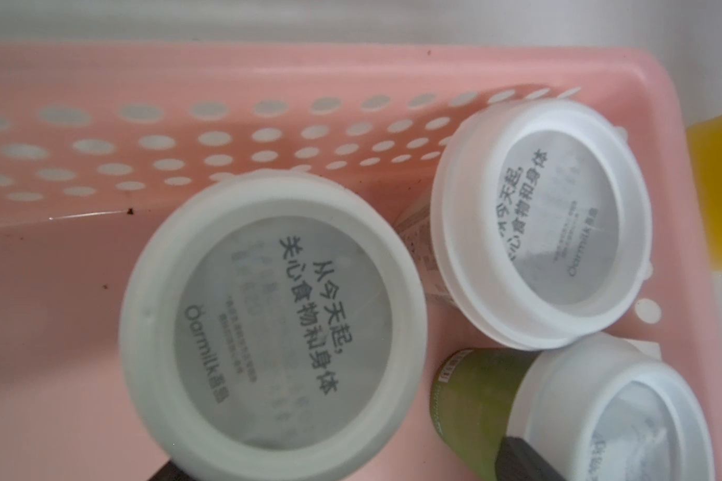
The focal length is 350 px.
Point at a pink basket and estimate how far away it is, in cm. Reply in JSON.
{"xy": [11, 137], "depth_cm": 8.1}
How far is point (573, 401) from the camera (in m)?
0.099
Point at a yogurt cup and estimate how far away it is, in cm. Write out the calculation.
Location: (275, 308)
Opposite edges: (120, 323), (425, 344)
Size in the image = √((425 - 120)² + (344 - 323)²) = 306 px
Real size ≈ 6.3 cm
Distance = focal length × real size / size in the image = 350 × 6.3 / 306 = 7.2 cm
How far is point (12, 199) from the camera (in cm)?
11.1
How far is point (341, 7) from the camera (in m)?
0.173
